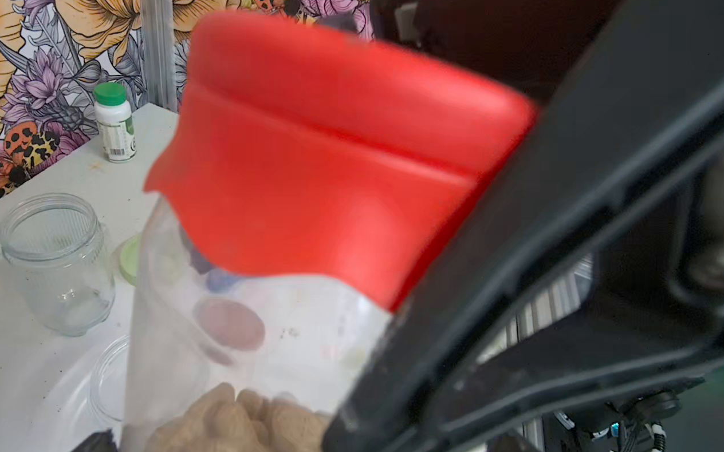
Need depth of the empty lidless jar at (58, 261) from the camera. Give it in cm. 29.6 cm
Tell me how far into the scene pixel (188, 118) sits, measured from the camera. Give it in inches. 2.3 in
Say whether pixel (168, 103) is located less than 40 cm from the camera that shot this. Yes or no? no
